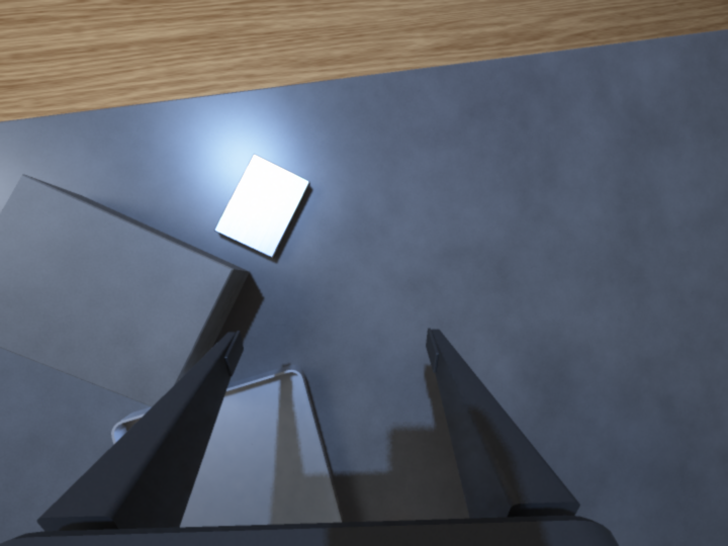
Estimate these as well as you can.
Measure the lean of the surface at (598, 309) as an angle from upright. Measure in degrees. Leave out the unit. 90
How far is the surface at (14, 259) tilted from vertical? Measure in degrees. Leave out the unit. 90
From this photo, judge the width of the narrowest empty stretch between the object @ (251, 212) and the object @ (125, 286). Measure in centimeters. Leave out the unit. 1.5
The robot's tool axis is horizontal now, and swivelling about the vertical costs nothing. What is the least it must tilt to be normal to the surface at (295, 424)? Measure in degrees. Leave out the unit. 90
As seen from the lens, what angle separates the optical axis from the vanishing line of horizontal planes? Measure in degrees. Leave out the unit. 82
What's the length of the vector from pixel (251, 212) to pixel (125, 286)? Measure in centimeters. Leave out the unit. 8.5
